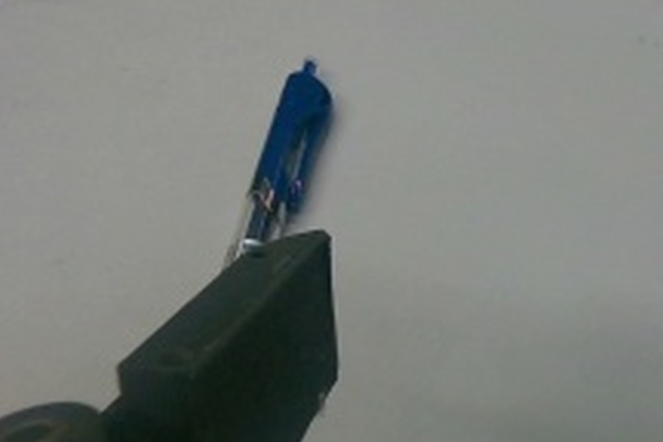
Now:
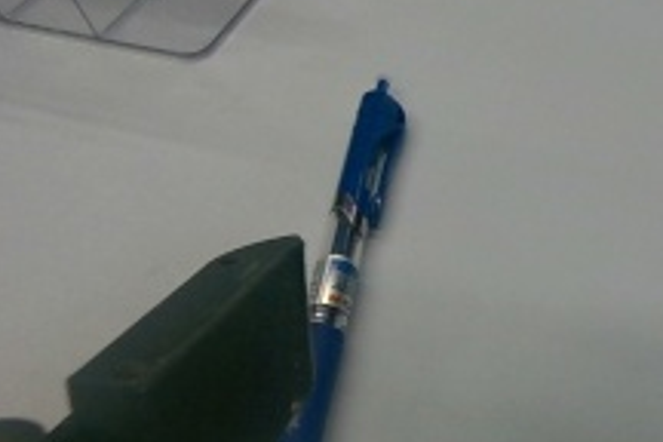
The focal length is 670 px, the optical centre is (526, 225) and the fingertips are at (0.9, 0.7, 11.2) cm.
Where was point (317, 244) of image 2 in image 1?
[230, 229]
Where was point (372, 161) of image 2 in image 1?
[294, 143]
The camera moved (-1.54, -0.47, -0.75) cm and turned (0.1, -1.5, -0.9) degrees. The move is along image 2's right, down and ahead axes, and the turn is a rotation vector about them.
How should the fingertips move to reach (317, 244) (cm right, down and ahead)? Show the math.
Same point in image 1: (230, 229)
Lens distortion: small
Corrected for the turn = (230, 229) rotated by (-0.1, 1.5, 0.9) degrees = (251, 226)
Disparity in x = 251 - 317 = -66 px
Pixels from centre = 251 - 526 = -275 px
Depth = (focal length · move right - pixels from centre · move ahead) / disparity = (670 · (-1.54) - (-275) · (-0.75)) / (-66) = (-1031.8 - 206.25) / (-66) = -1238.05 / (-66) = 18.8 cm
Right of the camera = (x - centre x) · depth / focal length = (317 - 526) · 18.8 / 670 = -5.9 cm
Down from the camera = (y - centre y) · depth / focal length = (244 - 225) · 18.8 / 670 = 0.5 cm
Offset = (right, down, depth) - fingertips = (-5.9, 0.5, 18.8) - (0.9, 0.7, 11.2) = (-6.8, -0.2, 7.6) cm
If I closed now, would that point be between the fingertips? no
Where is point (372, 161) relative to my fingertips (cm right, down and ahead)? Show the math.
Same point in image 1: (294, 143)
Lens distortion: small
Corrected for the turn = (294, 143) rotated by (-0.1, 1.5, 0.9) degrees = (315, 141)
Disparity in x = 315 - 372 = -57 px
Pixels from centre = 315 - 526 = -211 px
Depth = (focal length · move right - pixels from centre · move ahead) / disparity = (670 · (-1.54) - (-211) · (-0.75)) / (-57) = (-1031.8 - 158.25) / (-57) = -1190.05 / (-57) = 20.9 cm
Right of the camera = (x - centre x) · depth / focal length = (372 - 526) · 20.9 / 670 = -4.8 cm
Down from the camera = (y - centre y) · depth / focal length = (161 - 225) · 20.9 / 670 = -2.0 cm
Offset = (right, down, depth) - fingertips = (-4.8, -2.0, 20.9) - (0.9, 0.7, 11.2) = (-5.7, -2.7, 9.7) cm
If I closed now, would that point be between the fingertips? no
